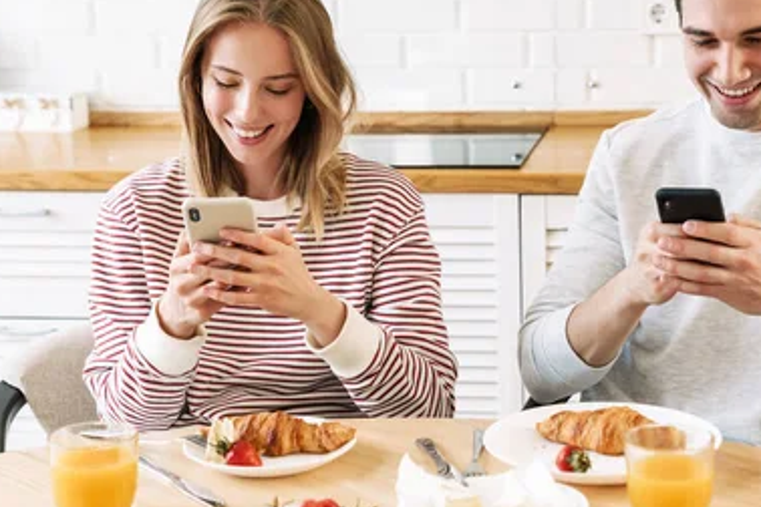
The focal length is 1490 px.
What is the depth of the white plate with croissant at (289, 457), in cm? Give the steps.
Opposite edges: (181, 446), (355, 443)
Real span parallel to the image plane ≈ 20.0 cm
Span in pixels = √((355 - 181)² + (446 - 443)²) = 174 px
Distance = focal length × real span / span in pixels = 1490 × 20.0 / 174 = 171.3 cm
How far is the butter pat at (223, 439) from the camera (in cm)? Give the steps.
Opposite edges: (223, 417), (223, 461)
Real span parallel to the image plane ≈ 5.1 cm
Span in pixels = 461 - 417 = 44 px
Distance = focal length × real span / span in pixels = 1490 × 5.1 / 44 = 172.7 cm
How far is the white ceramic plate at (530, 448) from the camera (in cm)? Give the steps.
Opposite edges: (483, 441), (722, 441)
Real span parallel to the image plane ≈ 27.7 cm
Span in pixels = 722 - 483 = 239 px
Distance = focal length × real span / span in pixels = 1490 × 27.7 / 239 = 172.7 cm
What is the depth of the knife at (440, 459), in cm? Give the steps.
Opposite edges: (421, 437), (464, 486)
Real span parallel to the image plane ≈ 7.3 cm
Span in pixels = √((464 - 421)² + (486 - 437)²) = 65 px
Distance = focal length × real span / span in pixels = 1490 × 7.3 / 65 = 167.3 cm
